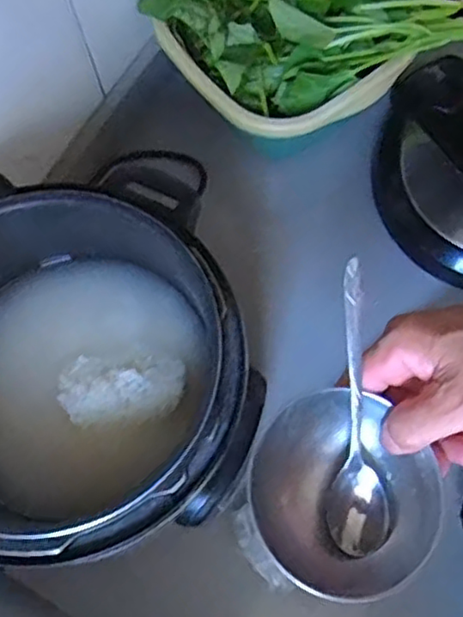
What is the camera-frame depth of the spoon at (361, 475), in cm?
38.4
